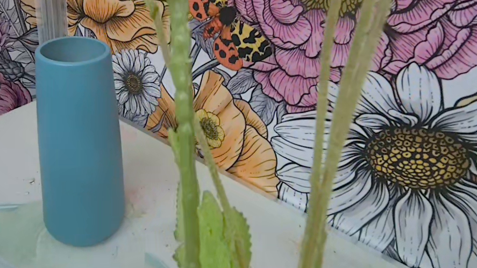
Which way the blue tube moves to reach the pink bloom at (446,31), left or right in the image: right.
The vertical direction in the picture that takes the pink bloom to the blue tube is down.
